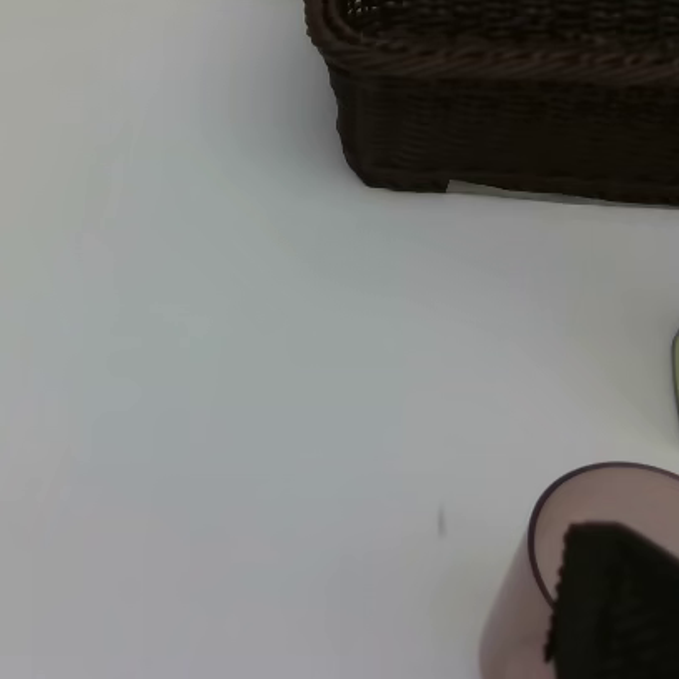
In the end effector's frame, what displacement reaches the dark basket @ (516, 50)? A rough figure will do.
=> 140 millimetres right, 7 millimetres up and 359 millimetres forward, gripper frame.
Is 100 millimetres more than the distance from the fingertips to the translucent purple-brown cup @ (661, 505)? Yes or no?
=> No
